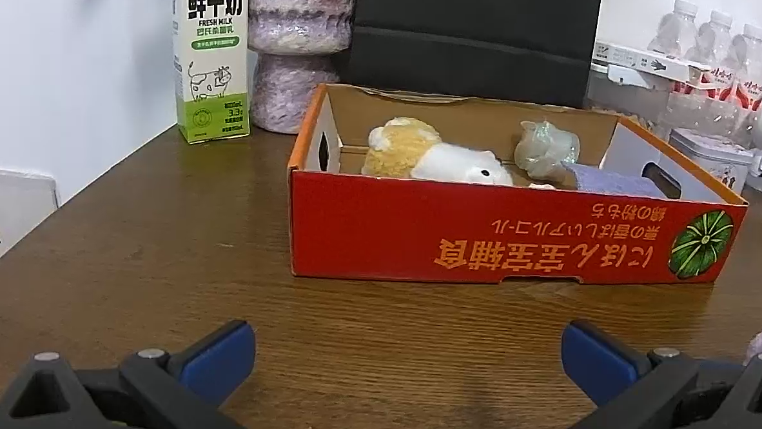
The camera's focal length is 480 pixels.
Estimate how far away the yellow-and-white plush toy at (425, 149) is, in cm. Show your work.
True size ≈ 10.2 cm
Endpoints: (369, 145), (494, 154)
Size in pixels = √((494 − 369)² + (154 − 145)²) = 125 px
Distance from the camera = focal length × true size ÷ size in pixels = 480 × 10.2 ÷ 125 = 39.2 cm
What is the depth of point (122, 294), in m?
0.25
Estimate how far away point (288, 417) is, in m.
0.20
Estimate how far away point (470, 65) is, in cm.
49.3
